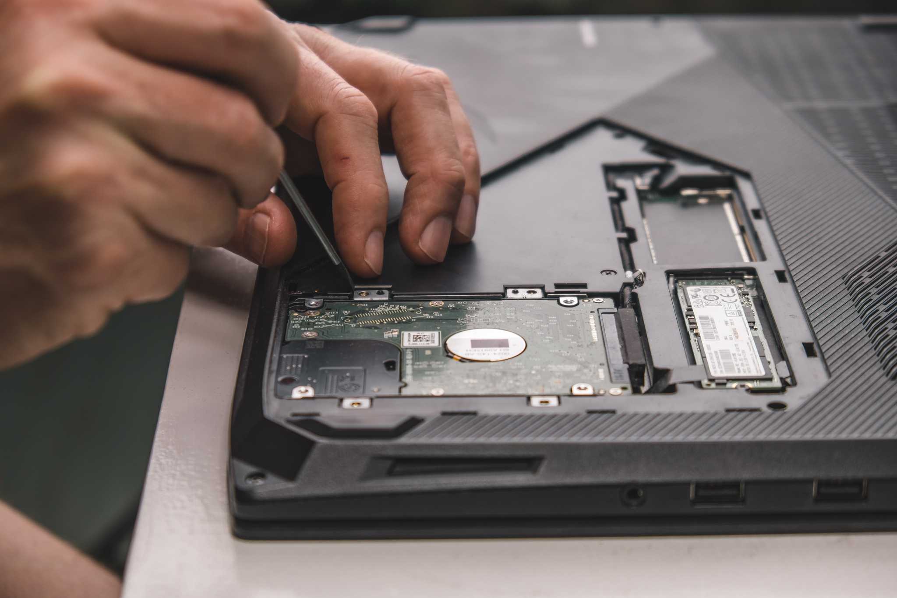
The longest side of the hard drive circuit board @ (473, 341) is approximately 95 mm.
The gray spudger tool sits 409 mm from the camera.
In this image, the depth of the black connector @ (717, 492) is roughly 366 mm.
